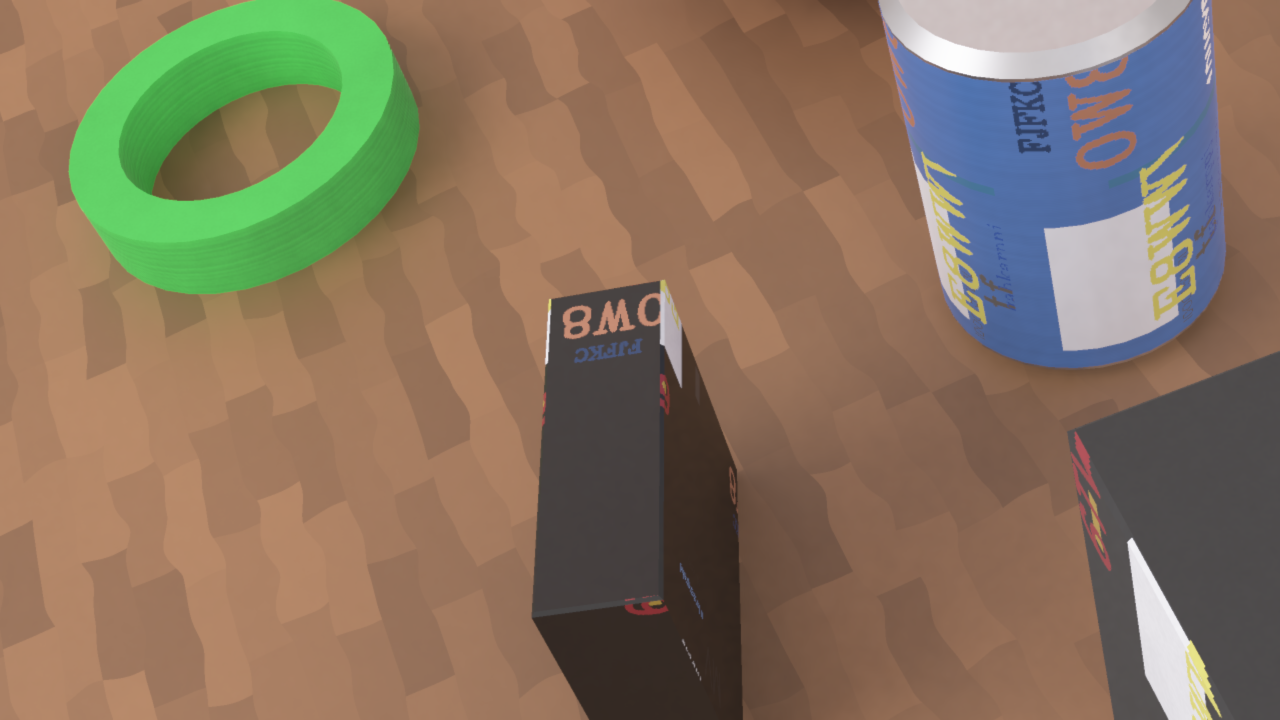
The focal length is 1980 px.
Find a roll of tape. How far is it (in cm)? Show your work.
Position in the image: (274, 208)
Edges: (91, 222), (400, 68)
Size in pixels = √((400 − 91)² + (222 − 68)²) = 345 px
Physical size ≈ 10.7 cm
Depth = focal length × physical size ÷ size in pixels = 1980 × 10.7 ÷ 345 = 61.4 cm
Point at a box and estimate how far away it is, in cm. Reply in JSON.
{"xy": [636, 515], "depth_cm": 41.8}
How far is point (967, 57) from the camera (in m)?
0.435
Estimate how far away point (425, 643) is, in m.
0.508
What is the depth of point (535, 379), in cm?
55.6
